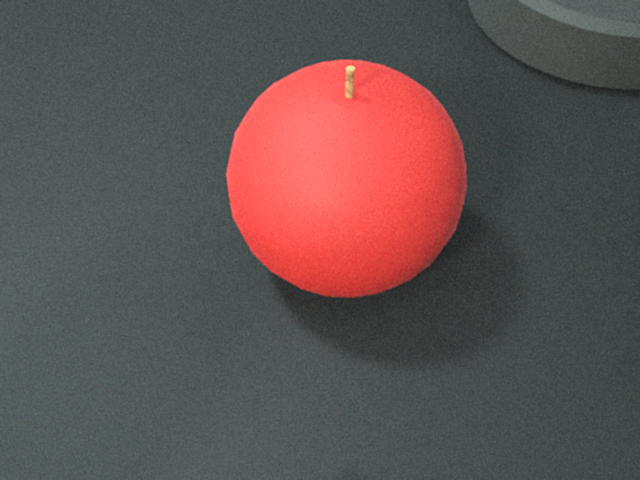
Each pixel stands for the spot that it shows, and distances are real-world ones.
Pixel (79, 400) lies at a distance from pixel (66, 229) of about 7 centimeters.
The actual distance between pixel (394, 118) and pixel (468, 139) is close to 10 centimeters.
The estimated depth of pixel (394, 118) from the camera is 23 centimeters.
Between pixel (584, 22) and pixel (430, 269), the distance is 13 centimeters.
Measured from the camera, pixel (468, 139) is 33 centimeters away.
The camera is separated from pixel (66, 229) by 30 centimeters.
